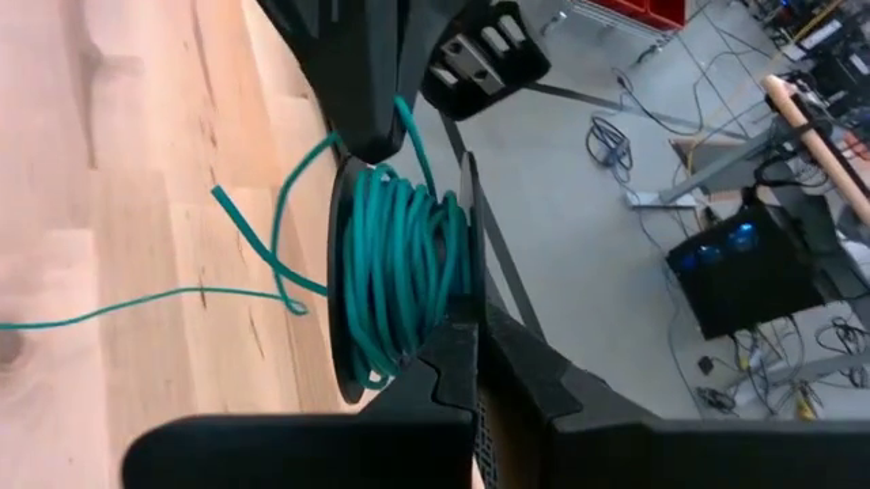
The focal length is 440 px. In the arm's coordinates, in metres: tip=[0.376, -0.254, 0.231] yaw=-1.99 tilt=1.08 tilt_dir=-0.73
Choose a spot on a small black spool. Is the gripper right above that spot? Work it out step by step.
Small black spool: pixel (351, 391)
Spot straight below the gripper: (272, 467)
Error right in the picture ≈ -0.018 m, after correcting for the viewing angle (in raw pixels, the point is right of the landing spot)
Error up in the picture ≈ -0.010 m, after correcting for the viewing angle (in raw pixels, the point is above the landing spot)
Picture right, in the arm's axes = (cos(yaw), sin(yaw)) = (cos(-1.99), sin(-1.99)) = (-0.407, -0.913)
Picture up, in the arm's axes = (-sin(yaw), cos(yaw)) = (0.913, -0.407)
Move = error right · picture right + error up · picture up = -0.018 · (-0.407, -0.913) + (-0.010) · (0.913, -0.407) = (-0.002, 0.021) m
New position = tip + move = (0.376, -0.254) + (-0.002, 0.021) = (0.374, -0.233) m
Length of the move = √((-0.002)² + 0.021²) = 0.021 m
Lined up (within 0.02 m)? 0.021 ≥ 0.02, so no
